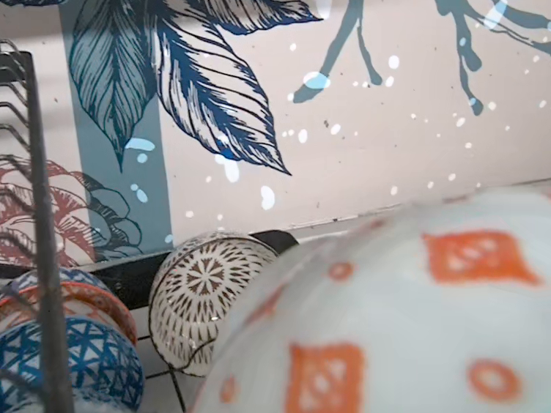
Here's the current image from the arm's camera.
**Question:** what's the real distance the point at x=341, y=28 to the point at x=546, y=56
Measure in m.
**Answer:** approximately 0.258 m

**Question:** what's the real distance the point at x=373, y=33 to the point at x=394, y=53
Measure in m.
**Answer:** approximately 0.036 m

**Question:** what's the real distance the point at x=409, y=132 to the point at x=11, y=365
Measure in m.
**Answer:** approximately 0.483 m

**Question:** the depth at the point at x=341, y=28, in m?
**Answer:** approximately 0.507 m

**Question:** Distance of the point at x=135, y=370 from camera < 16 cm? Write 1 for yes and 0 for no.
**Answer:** 0

